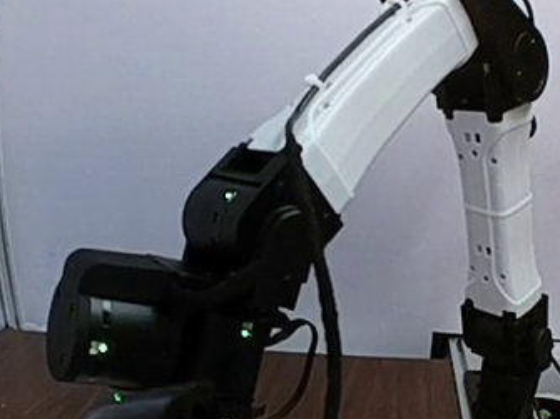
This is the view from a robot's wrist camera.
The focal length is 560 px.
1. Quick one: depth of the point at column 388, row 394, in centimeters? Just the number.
63.1
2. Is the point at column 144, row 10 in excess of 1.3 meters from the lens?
no
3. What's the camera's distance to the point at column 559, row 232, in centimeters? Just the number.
70.8
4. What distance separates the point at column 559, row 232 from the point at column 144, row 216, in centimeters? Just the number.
59.7
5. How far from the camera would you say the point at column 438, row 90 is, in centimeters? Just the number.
44.9
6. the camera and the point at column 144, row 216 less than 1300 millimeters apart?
yes
